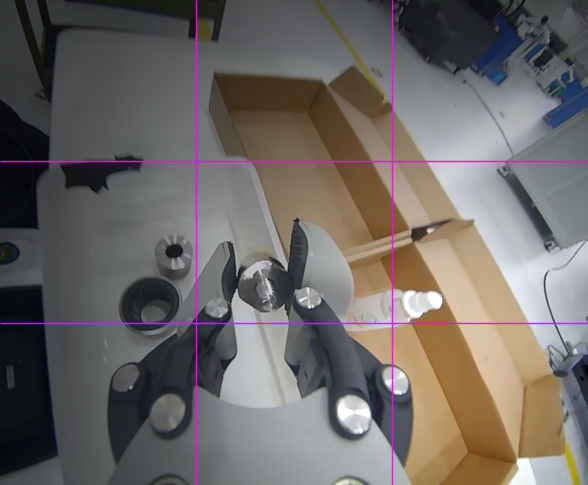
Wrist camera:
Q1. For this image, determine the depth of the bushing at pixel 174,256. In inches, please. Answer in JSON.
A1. {"result_in": 9.9}

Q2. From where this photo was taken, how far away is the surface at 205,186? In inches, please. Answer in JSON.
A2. {"result_in": 11.1}

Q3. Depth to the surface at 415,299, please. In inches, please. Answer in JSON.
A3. {"result_in": 9.9}

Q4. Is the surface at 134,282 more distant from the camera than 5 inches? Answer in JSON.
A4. {"result": true}

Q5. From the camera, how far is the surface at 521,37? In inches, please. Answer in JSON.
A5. {"result_in": 127.3}

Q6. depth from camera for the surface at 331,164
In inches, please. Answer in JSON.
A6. {"result_in": 18.4}

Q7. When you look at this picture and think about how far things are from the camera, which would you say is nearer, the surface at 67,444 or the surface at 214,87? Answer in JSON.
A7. {"result": "surface at 67,444"}

